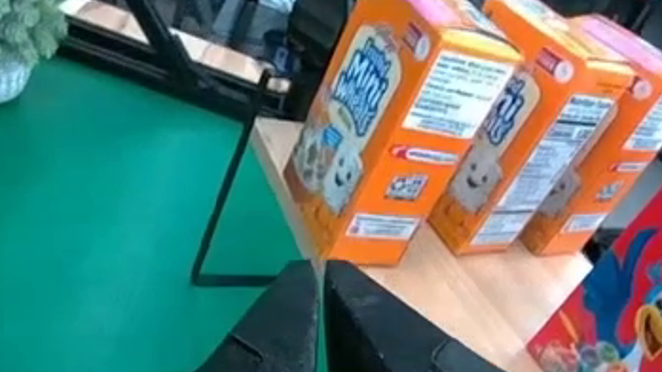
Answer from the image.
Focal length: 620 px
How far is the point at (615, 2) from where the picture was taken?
380.0 cm.
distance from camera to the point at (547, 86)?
30.4 cm.
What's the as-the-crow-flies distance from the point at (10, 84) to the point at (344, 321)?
52.6 cm.
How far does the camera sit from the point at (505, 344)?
29.9 cm.
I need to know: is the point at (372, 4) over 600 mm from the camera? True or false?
False.
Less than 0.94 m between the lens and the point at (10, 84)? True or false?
True.
